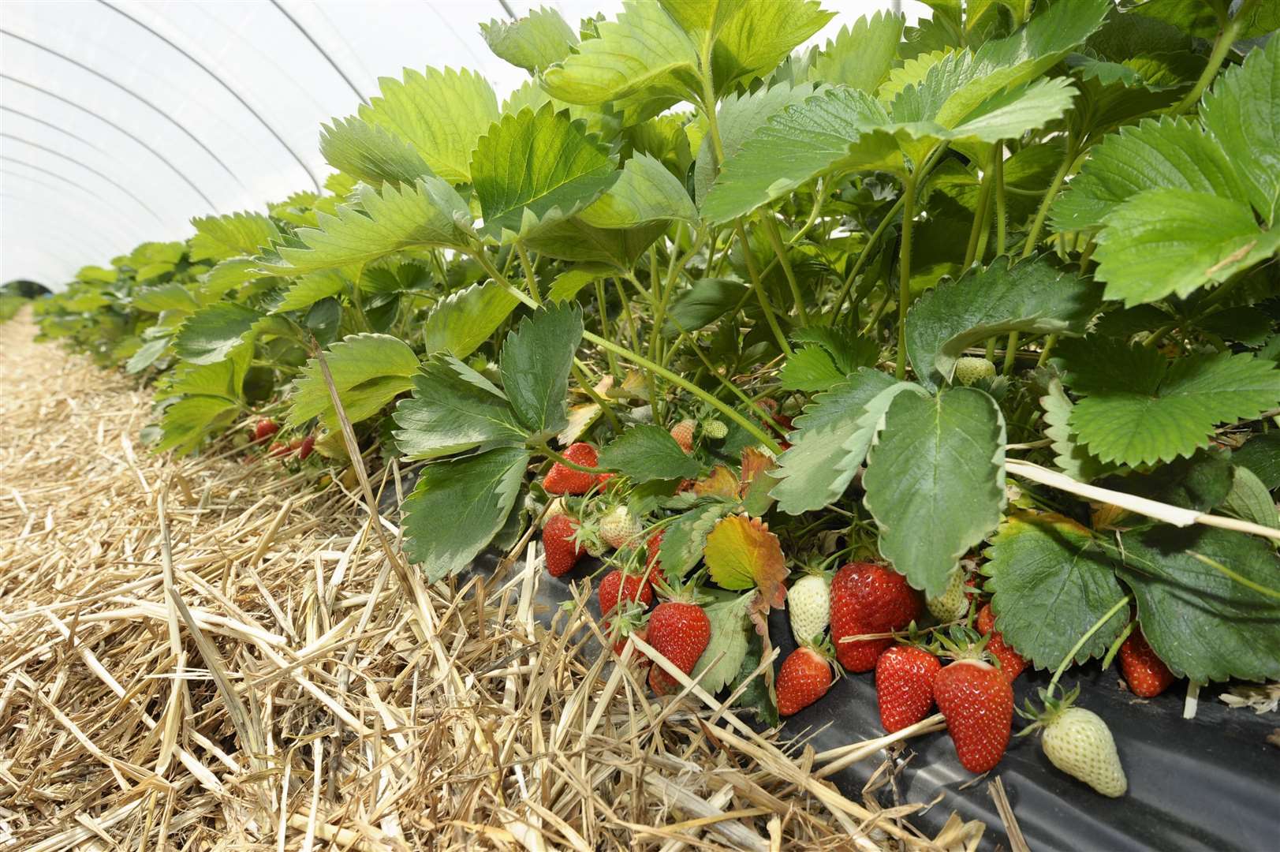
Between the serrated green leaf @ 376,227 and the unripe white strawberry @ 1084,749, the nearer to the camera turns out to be the unripe white strawberry.
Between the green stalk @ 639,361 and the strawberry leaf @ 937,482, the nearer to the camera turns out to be the strawberry leaf.
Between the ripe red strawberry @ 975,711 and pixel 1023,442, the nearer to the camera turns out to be the ripe red strawberry @ 975,711.
